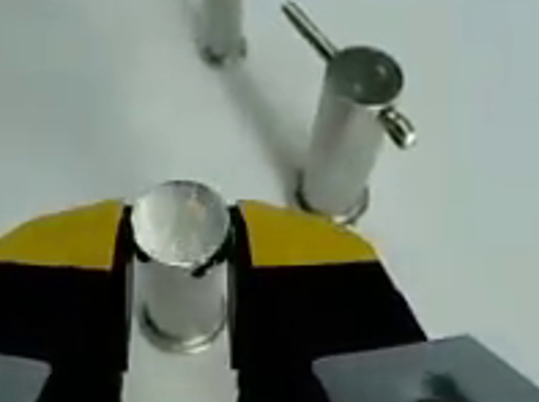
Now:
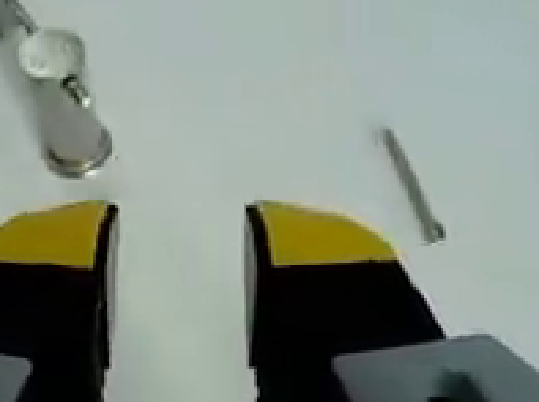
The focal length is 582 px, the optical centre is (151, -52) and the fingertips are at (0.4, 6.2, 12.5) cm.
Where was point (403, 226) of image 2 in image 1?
out of view
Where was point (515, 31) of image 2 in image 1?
out of view
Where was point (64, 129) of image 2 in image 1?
[327, 176]
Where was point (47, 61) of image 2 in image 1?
[355, 87]
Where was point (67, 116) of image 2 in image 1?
[340, 160]
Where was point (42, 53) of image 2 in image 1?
[349, 77]
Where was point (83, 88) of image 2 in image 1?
[406, 122]
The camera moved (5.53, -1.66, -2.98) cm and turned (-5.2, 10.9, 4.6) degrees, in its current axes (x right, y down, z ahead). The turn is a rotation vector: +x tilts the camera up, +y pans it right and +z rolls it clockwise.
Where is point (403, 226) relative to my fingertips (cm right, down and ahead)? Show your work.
Same point in image 1: out of view, so can't triangulate
Depth by eye ≈ 18.3 cm
Right of the camera ≈ 9.3 cm
Down from the camera ≈ 10.3 cm
From the fingertips = (right, down, depth) - fingertips = (9.3, 10.3, 18.3) - (0.4, 6.2, 12.5) = (8.9, 4.1, 5.8) cm
Between the fingers? no
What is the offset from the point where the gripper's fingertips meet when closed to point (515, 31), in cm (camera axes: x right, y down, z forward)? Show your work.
Same point in image 1: out of view, so can't triangulate
Depth by eye ≈ 24.7 cm
Right of the camera ≈ 18.2 cm
Down from the camera ≈ 4.2 cm
From the fingertips = (right, down, depth) - fingertips = (18.2, 4.2, 24.7) - (0.4, 6.2, 12.5) = (17.8, -2.0, 12.2) cm
Between the fingers? no
